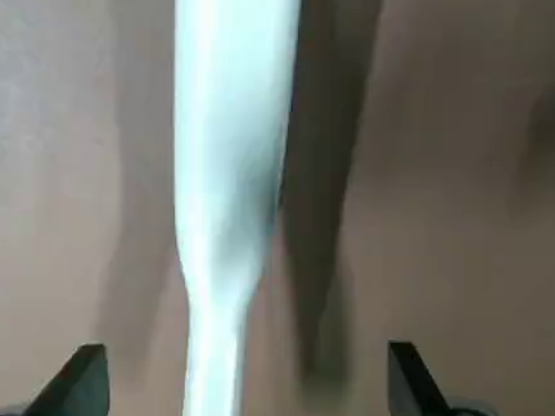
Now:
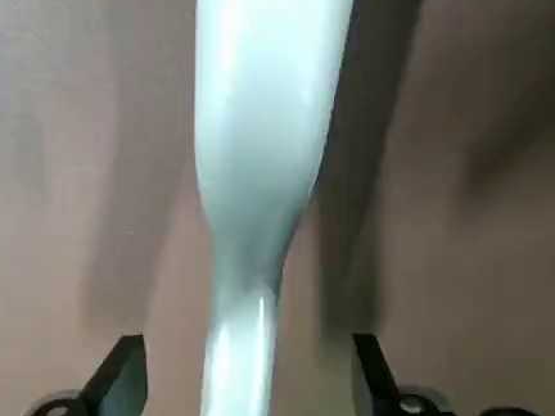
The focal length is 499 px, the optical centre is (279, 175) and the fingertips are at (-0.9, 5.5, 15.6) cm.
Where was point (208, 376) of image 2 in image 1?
[186, 409]
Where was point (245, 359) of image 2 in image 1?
[218, 378]
